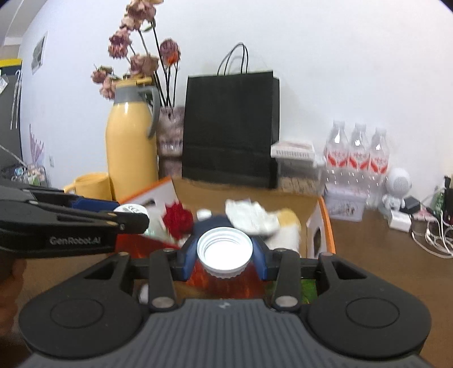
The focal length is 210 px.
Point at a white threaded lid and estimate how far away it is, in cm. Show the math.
Location: (225, 251)
Endpoints: (224, 226), (224, 278)
Size in the image = 278 - 226 = 52 px
True size: about 3.1 cm
Distance from the camera = focal length * true size / size in the image = 210 * 3.1 / 52 = 12.5 cm
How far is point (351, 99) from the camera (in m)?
0.46
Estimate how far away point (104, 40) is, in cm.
70.3
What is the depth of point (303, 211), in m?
0.40
